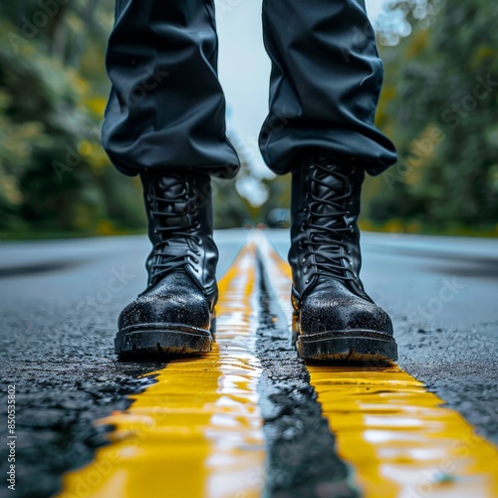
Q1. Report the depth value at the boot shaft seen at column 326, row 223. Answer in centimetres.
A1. 116.3 cm.

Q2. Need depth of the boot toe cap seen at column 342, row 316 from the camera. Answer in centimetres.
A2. 105.7 cm.

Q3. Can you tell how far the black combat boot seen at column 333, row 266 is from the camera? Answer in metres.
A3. 1.139 m.

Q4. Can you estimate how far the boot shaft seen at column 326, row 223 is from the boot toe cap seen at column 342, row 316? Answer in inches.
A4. 5.9 in.

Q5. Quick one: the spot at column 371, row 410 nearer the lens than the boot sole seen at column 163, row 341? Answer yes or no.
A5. Yes.

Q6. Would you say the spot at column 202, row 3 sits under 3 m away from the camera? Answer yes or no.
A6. Yes.

